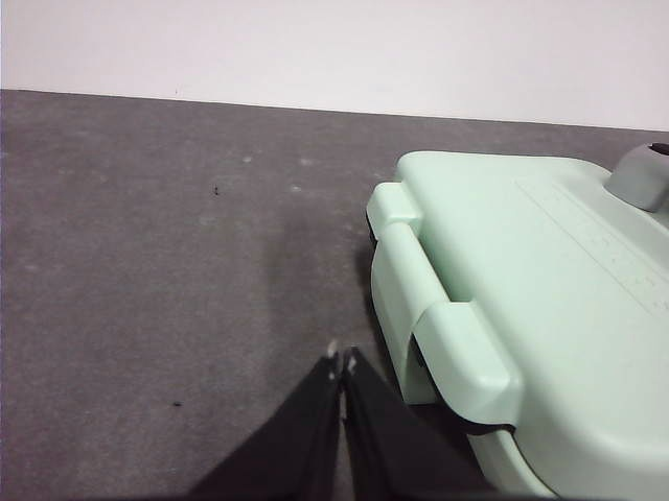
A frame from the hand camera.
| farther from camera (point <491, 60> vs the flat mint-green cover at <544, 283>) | point <491, 60> |
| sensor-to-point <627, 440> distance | 15 cm |
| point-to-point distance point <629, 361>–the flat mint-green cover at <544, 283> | 5 cm |
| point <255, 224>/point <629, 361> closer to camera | point <629, 361> |
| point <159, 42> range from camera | 63 cm |
